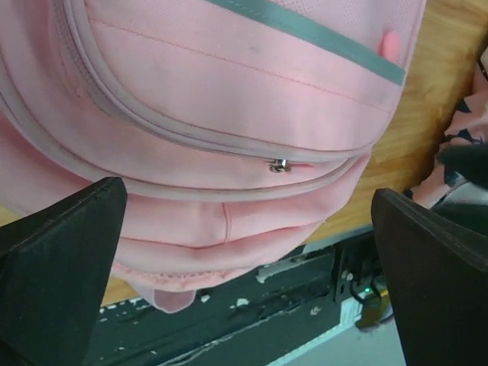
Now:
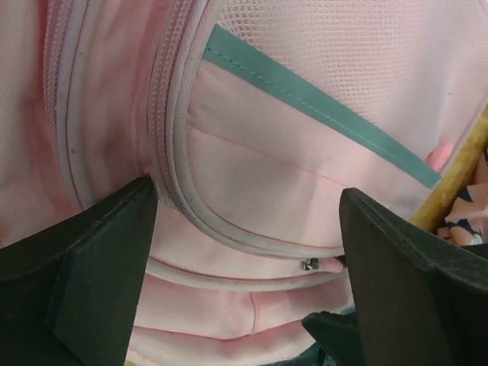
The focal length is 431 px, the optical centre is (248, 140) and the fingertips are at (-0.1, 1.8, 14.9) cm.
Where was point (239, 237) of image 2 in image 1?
[181, 130]
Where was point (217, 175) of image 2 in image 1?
[137, 66]
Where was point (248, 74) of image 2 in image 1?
out of view
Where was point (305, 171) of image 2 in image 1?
[233, 63]
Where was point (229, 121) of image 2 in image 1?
[132, 14]
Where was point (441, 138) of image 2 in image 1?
[387, 29]
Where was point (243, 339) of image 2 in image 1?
[216, 246]
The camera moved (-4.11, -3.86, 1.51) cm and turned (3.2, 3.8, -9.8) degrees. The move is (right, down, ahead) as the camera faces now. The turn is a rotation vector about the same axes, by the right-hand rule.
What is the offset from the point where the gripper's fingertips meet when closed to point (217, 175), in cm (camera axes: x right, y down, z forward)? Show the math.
In image 1: (137, 66)
Lens distortion: small
With the camera's turn undone = (137, 66) rotated by (-3.2, -3.8, 9.8) degrees = (120, 69)
Parallax in y = 69 − 175 = -106 px
Pixels from centre = 69 − 140 = -71 px
Depth = (focal length × move down − pixels from centre × move ahead) / parallax = (431 × (-3.86) − (-71) × 1.51) / (-106) = (-1663.66 − (-107.21)) / (-106) = -1556.45 / (-106) = 14.7 cm
Right of the camera = (x − centre x) × depth / focal length = (217 − 248) × 14.7 / 431 = -1.1 cm
Down from the camera = (y − centre y) × depth / focal length = (175 − 140) × 14.7 / 431 = 1.2 cm
Offset = (right, down, depth) − fingertips = (-1.1, 1.2, 14.7) − (-0.1, 1.8, 14.9) = (-1.0, -0.6, -0.2) cm
Between the fingers? yes
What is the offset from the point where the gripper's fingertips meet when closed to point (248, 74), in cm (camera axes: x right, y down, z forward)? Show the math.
In image 1: out of view, so can't triangulate
Estimated depth ≈ 13.1 cm
Right of the camera = (x − centre x) × depth / focal length = (248 − 248) × 13.1 / 431 = 0.0 cm
Down from the camera = (y − centre y) × depth / focal length = (74 − 140) × 13.1 / 431 = -2.0 cm
Offset = (right, down, depth) − fingertips = (0.0, -2.0, 13.1) − (-0.1, 1.8, 14.9) = (0.1, -3.8, -1.8) cm
Between the fingers? no
